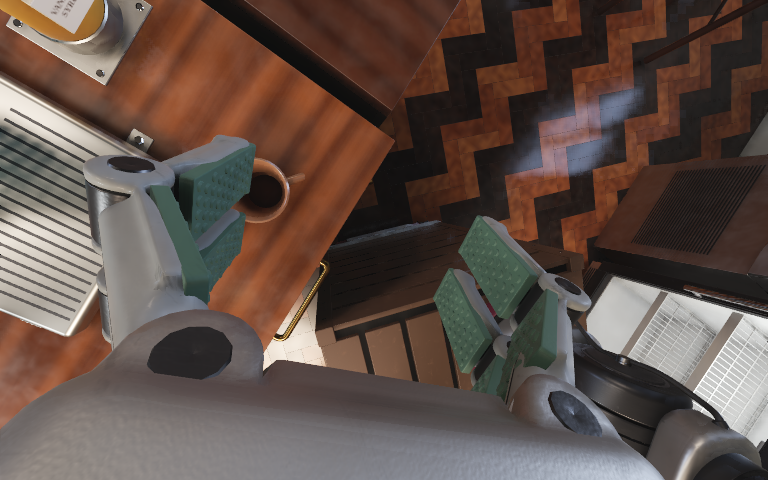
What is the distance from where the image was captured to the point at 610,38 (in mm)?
1426

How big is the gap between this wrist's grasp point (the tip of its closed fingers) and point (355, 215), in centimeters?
119.5

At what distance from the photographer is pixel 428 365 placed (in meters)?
0.520

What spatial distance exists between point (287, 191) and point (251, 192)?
0.075 m

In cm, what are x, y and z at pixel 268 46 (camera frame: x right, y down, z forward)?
(-17.4, -29.2, 44.8)

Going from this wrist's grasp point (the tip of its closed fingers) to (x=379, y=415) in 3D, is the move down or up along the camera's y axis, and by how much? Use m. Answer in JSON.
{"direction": "down", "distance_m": 0.020}

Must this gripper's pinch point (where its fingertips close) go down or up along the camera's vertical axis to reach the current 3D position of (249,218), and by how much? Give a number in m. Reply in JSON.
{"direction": "up", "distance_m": 0.024}

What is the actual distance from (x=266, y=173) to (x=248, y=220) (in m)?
0.074

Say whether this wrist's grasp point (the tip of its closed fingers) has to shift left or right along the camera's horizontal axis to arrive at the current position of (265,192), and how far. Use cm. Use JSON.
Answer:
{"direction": "left", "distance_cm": 14.1}

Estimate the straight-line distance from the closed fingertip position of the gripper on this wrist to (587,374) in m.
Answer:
0.342

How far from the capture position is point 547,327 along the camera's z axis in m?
0.070

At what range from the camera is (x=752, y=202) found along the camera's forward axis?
42.94 inches

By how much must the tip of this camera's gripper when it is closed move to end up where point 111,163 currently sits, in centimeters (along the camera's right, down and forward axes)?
(-4.8, -1.7, -6.5)

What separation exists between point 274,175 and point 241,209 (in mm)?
58

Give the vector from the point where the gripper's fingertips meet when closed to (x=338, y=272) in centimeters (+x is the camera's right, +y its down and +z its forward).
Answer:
(-11.1, 8.7, 66.6)

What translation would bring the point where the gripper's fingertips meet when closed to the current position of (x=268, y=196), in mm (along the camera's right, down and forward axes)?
(-138, -56, 254)

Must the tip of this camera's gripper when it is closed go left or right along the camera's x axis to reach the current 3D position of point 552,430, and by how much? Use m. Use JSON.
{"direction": "right", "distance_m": 0.035}

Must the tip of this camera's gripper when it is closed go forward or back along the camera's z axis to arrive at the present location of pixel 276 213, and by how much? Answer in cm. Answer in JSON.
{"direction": "forward", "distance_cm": 20.7}

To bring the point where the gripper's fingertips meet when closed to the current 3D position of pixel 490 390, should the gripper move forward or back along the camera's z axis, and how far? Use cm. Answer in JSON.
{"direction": "back", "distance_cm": 4.1}

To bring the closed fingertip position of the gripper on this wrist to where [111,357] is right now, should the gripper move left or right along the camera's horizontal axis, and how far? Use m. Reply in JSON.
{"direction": "left", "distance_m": 0.018}
